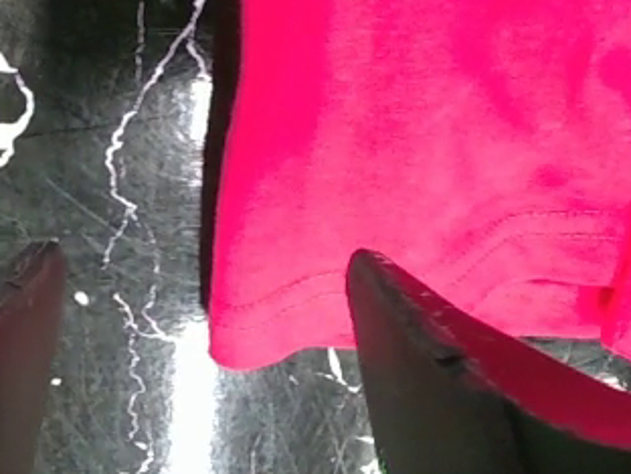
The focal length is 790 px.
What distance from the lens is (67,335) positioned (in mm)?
210

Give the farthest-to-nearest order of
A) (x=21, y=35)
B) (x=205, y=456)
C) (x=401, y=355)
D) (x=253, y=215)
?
(x=205, y=456)
(x=253, y=215)
(x=21, y=35)
(x=401, y=355)

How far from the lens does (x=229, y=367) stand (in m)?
0.208

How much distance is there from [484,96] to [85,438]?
148mm

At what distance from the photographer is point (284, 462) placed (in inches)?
10.09

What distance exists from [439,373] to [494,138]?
0.382ft

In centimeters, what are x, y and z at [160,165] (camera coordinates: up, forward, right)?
(1.7, 18.8, -3.8)

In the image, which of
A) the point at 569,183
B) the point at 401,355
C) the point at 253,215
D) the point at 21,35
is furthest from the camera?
the point at 569,183

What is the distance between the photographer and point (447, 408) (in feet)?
0.306

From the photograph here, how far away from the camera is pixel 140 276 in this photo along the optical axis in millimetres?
205

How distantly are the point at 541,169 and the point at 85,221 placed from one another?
11.6 cm

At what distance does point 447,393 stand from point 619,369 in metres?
0.195

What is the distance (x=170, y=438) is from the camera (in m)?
0.239

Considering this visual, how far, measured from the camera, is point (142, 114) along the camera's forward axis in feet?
0.590

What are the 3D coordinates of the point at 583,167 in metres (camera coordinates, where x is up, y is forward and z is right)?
(0.018, 0.210, 0.068)

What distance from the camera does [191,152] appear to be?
18.9cm

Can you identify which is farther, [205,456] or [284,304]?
[205,456]

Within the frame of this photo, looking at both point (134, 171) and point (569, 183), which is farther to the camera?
point (569, 183)

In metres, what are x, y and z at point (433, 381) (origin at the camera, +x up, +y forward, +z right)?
(-0.017, 0.098, 0.014)

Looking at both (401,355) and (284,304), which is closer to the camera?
(401,355)

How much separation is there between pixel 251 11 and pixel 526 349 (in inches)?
3.80

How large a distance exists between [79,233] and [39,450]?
0.253 feet

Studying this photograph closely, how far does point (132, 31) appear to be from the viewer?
0.552 ft
